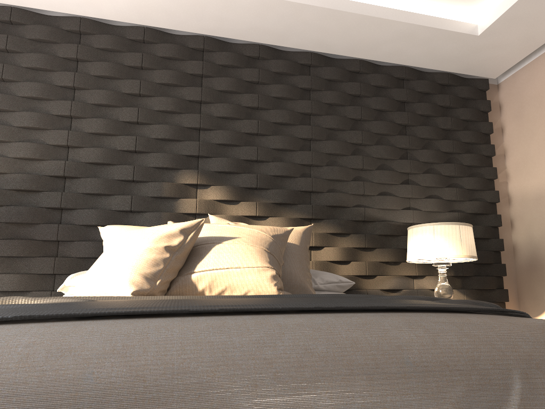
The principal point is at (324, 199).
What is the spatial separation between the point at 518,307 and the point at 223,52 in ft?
9.93

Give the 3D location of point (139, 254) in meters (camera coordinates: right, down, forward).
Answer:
(-0.76, 0.22, 1.92)

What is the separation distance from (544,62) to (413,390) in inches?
133

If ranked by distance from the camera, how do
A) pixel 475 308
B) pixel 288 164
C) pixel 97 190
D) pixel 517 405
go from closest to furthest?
pixel 517 405 < pixel 475 308 < pixel 97 190 < pixel 288 164

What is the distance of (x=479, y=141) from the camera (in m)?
3.90

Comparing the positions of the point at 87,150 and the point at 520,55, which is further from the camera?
the point at 520,55

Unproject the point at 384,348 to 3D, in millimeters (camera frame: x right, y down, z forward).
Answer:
(139, 340, 1076)

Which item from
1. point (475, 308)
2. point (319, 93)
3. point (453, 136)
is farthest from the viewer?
point (453, 136)

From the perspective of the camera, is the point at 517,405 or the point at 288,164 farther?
the point at 288,164

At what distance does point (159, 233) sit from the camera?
2.00m

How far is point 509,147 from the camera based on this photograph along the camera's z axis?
400cm

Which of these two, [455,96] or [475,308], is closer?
[475,308]

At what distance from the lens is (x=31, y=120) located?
290cm

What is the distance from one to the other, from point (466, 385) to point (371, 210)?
2446 millimetres

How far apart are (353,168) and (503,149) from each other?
1.46m

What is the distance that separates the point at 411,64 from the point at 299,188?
56.3 inches

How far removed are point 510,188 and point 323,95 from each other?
1.77 meters

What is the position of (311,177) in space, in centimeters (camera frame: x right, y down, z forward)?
(-9, -16, 343)

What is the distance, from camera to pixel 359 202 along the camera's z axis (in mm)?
3504

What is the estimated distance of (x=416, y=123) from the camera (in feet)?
12.3

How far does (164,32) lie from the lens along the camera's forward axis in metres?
3.30

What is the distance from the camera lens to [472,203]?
3.76 metres

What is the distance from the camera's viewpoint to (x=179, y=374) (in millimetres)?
909
